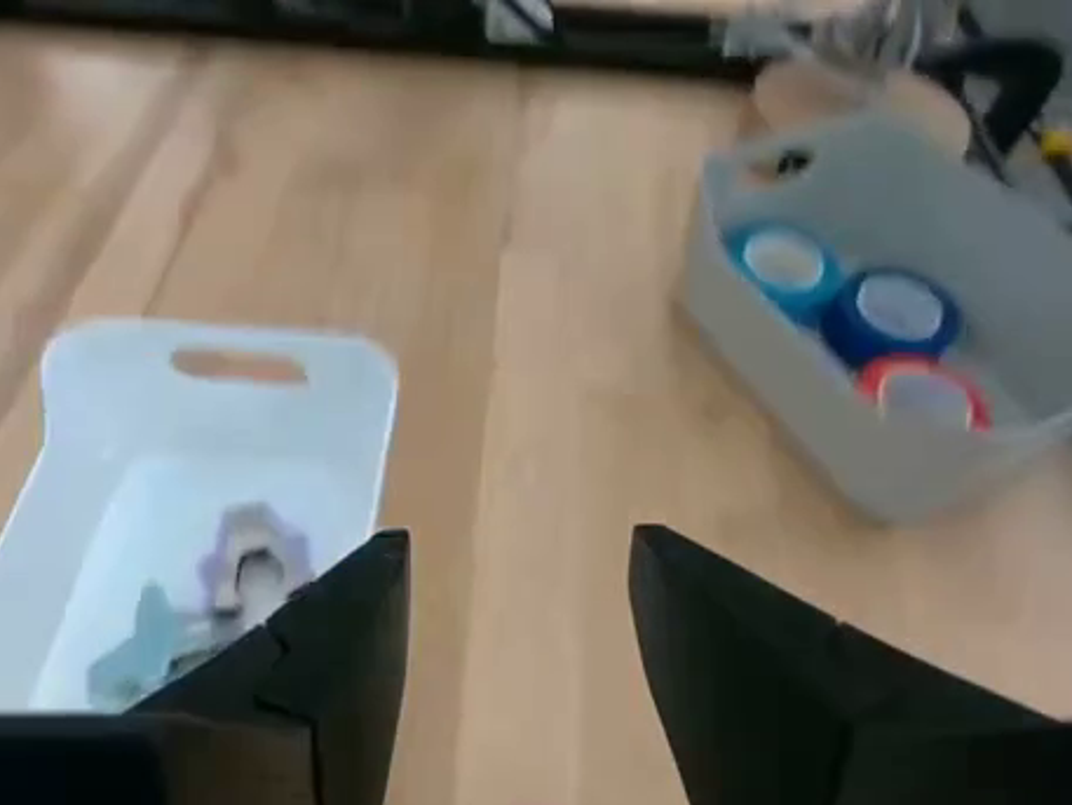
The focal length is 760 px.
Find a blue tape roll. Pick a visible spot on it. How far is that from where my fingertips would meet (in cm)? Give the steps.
Where the fingertips would meet: at (516, 558), depth: about 10.9 cm
Blue tape roll: at (892, 315), depth: about 39.3 cm
Forward = object depth - fingertip depth = 39.3 - 10.9 = 28.4 cm
Right of the fingertips: about 22.4 cm
Down from the fingertips: about -7.8 cm
Distance = sqrt(forward^2 + right^2 + down^2) = sqrt(28.4^2 + 22.4^2 + (-7.8)^2) = 37.0 cm
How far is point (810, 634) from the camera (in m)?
0.071
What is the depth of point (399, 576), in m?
0.090
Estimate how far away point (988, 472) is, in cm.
29.7
